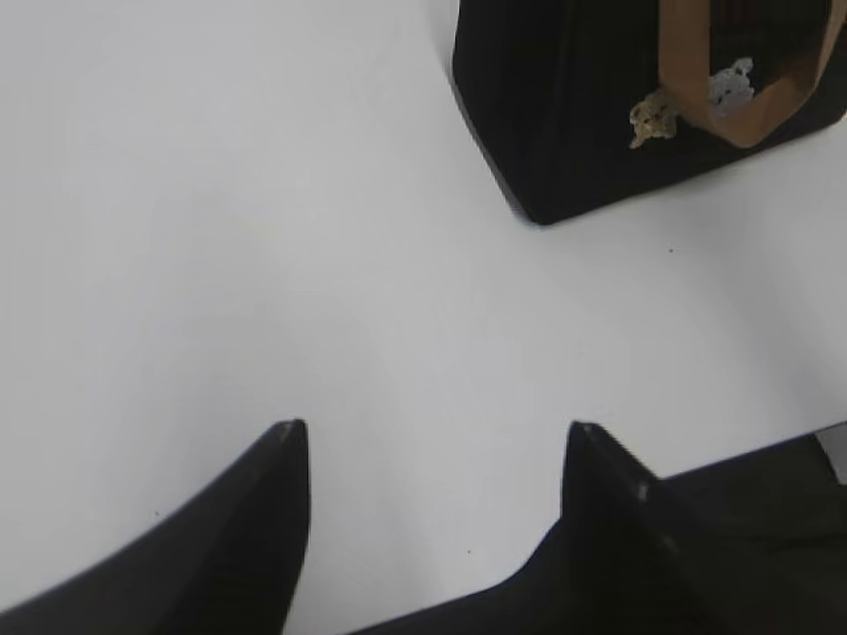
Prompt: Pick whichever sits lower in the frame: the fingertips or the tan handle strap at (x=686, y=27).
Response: In the frame, the fingertips appear lower than the tan handle strap at (x=686, y=27).

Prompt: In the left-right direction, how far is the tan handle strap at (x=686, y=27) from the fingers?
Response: That's 11 centimeters to the right.

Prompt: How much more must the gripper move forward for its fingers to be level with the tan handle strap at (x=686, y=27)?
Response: Close to 22 centimeters.

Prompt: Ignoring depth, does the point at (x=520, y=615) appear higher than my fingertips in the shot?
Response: No.

